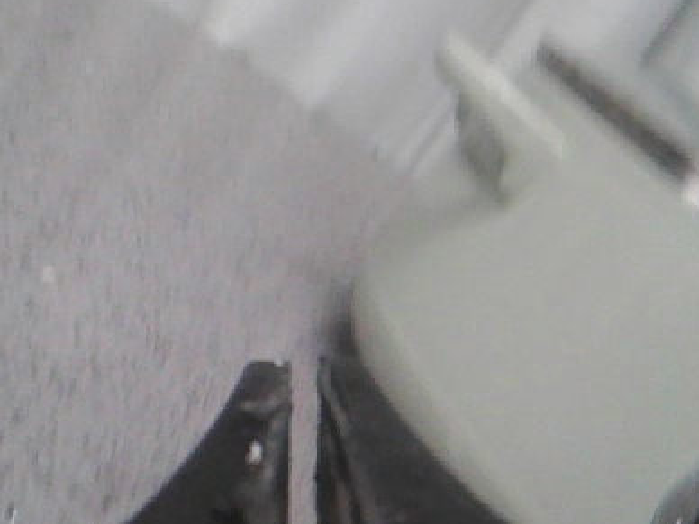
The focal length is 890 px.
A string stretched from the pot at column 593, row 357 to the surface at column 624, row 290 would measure 0.021 m.
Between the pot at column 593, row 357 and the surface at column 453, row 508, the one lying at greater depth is the pot at column 593, row 357.
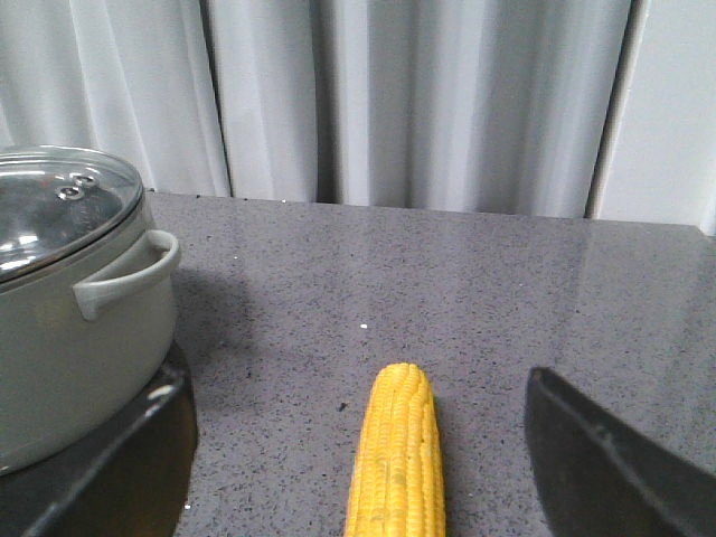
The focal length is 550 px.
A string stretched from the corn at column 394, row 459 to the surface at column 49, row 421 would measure 0.202 m.
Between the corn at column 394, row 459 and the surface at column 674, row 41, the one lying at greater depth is the surface at column 674, row 41.
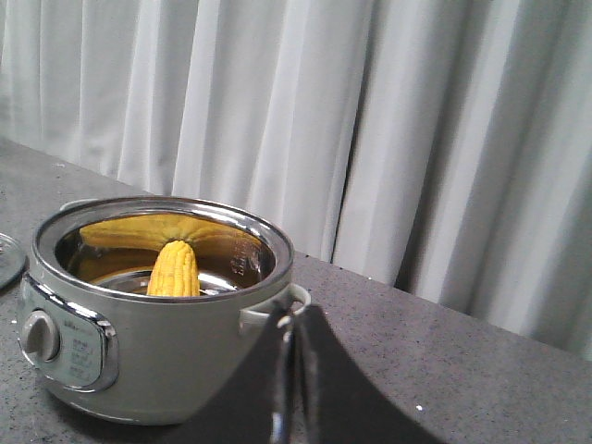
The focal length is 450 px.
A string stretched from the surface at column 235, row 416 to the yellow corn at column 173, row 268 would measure 0.413 m.
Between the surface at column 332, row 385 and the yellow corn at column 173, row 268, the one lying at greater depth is the yellow corn at column 173, row 268.
